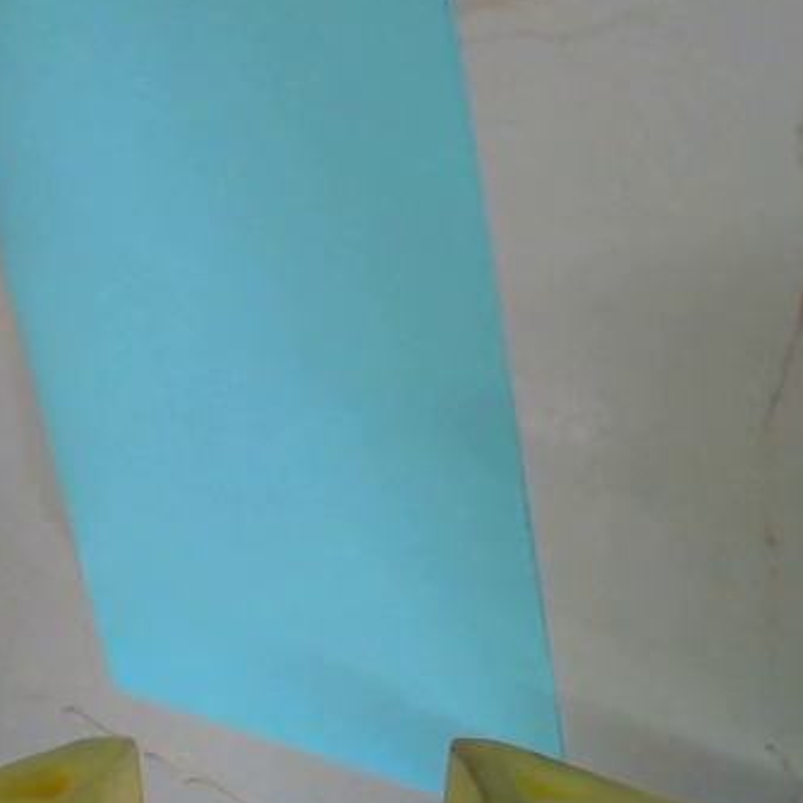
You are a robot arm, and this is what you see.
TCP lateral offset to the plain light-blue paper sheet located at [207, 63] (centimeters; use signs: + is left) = 1.1
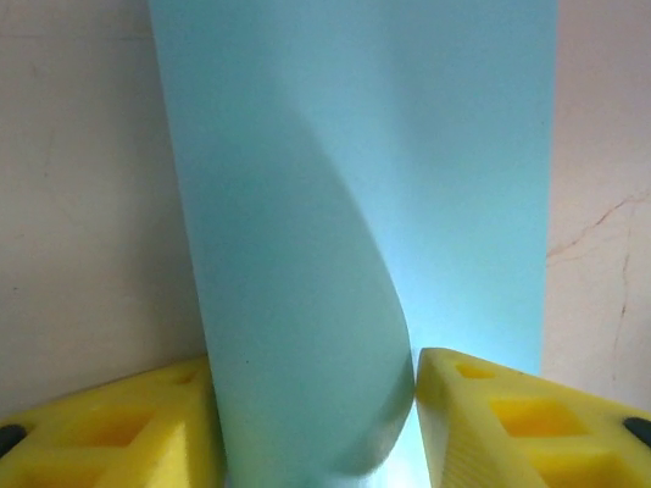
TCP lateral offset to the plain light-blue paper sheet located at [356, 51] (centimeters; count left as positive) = -0.6
